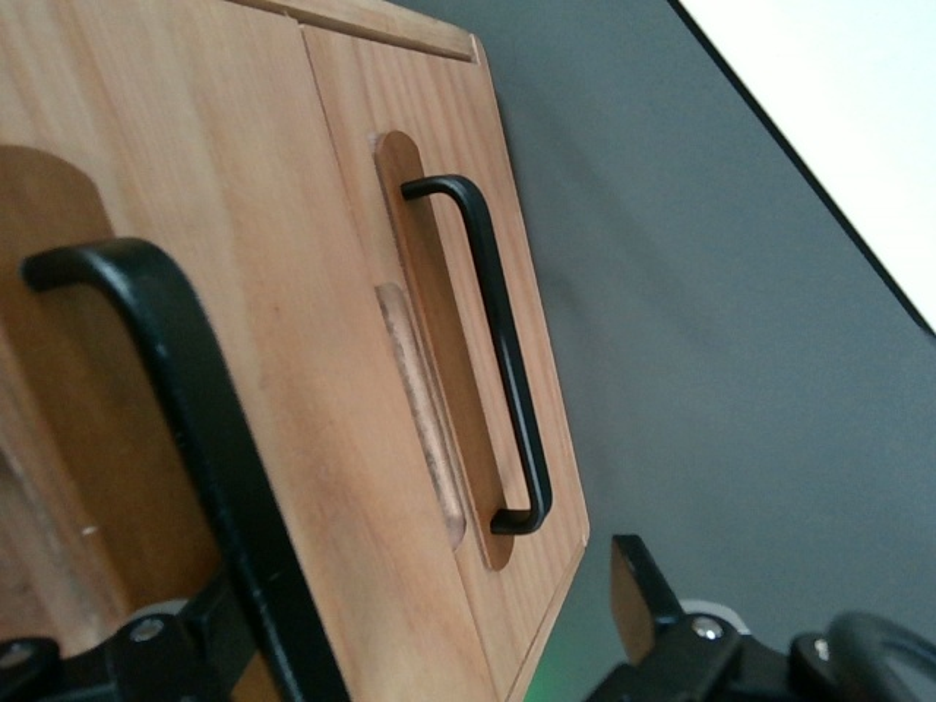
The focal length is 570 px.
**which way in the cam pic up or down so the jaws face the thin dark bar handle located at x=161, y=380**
up

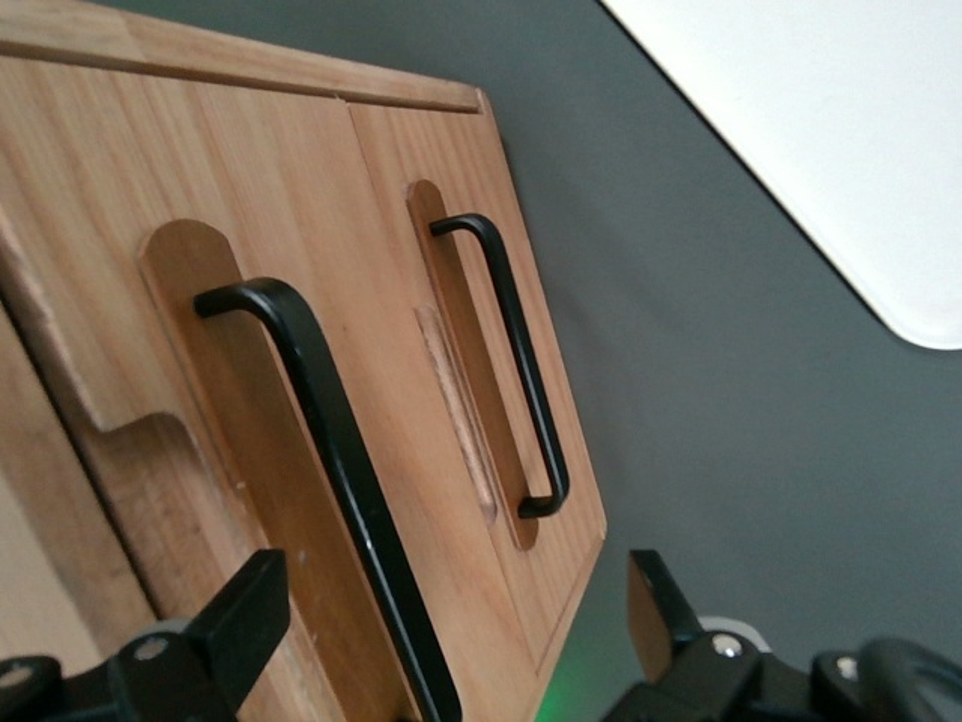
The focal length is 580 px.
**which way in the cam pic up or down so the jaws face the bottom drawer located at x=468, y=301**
up

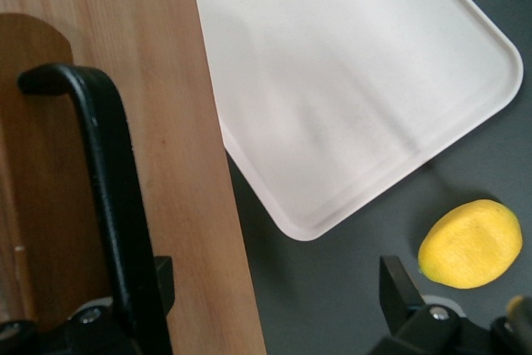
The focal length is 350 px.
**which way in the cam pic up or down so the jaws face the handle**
up

